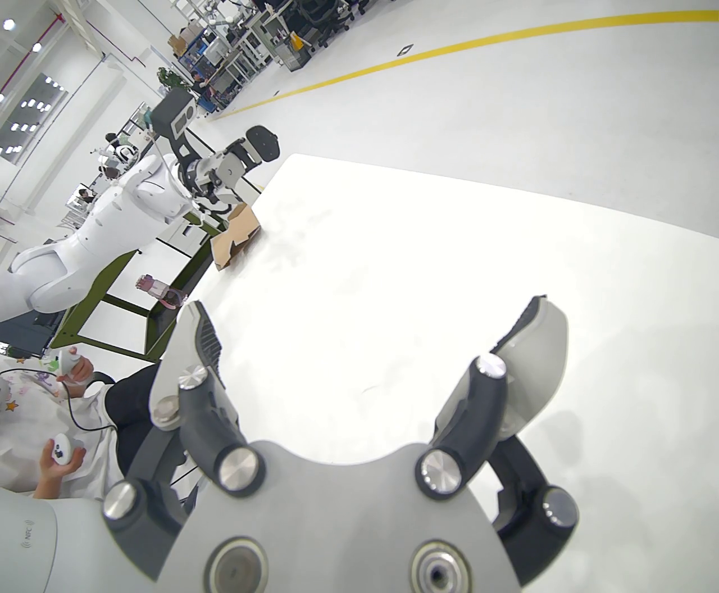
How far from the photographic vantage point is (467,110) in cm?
139.1

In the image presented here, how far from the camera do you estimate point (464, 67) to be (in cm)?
159.2

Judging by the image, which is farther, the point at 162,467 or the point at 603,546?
the point at 603,546

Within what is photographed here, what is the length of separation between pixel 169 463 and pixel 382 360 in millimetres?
273

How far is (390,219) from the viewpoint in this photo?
423 mm

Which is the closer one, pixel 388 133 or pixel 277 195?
pixel 277 195

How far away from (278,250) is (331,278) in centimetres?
19.6

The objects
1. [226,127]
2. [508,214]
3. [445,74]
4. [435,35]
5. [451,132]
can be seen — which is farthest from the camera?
[226,127]

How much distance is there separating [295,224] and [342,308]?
0.903 feet

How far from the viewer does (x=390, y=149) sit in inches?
64.28

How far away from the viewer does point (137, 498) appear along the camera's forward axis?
6.1 centimetres

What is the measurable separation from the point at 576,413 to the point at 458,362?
0.105 metres

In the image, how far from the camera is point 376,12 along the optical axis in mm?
3149

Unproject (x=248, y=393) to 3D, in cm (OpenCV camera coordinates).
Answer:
(-17.2, 18.0, 45.0)

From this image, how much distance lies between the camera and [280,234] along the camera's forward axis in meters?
0.610

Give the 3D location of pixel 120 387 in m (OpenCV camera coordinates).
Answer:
(-0.650, 0.285, 0.725)

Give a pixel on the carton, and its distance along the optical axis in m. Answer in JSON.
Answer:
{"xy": [235, 237], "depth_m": 0.671}

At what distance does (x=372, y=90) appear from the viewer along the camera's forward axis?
2155 millimetres
